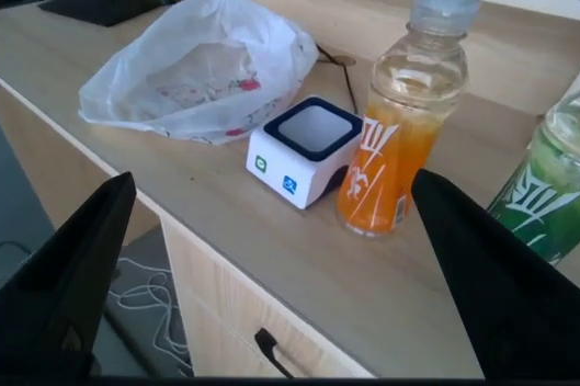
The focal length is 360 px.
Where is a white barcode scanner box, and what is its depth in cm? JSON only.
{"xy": [303, 147], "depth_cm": 38.9}
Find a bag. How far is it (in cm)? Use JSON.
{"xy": [205, 77], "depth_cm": 63.8}
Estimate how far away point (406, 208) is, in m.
0.35
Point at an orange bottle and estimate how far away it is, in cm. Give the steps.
Pixel: (420, 70)
Edge pixels: (368, 94), (441, 127)
Size in pixels = √((441 - 368)² + (127 - 94)²) = 80 px
True size ≈ 6.0 cm
Distance = focal length · true size / size in pixels = 360 · 6.0 / 80 = 27.0 cm
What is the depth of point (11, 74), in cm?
65.7
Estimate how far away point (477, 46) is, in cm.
56.5
